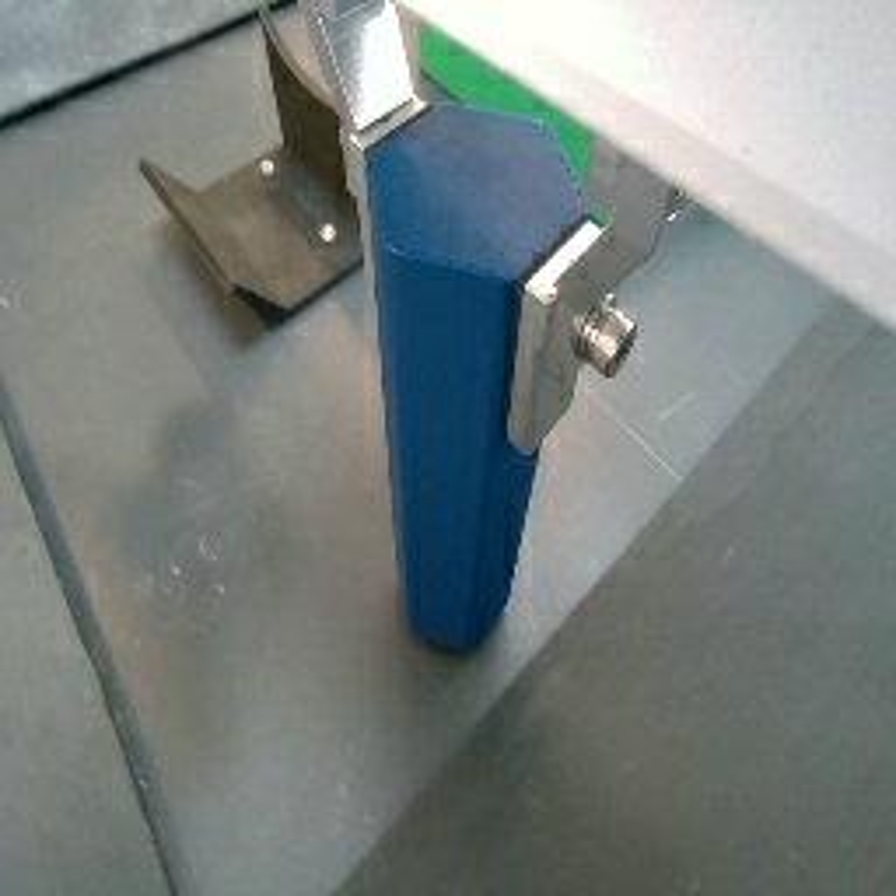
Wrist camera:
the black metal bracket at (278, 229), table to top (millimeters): 55
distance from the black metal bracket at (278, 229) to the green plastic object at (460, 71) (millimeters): 179
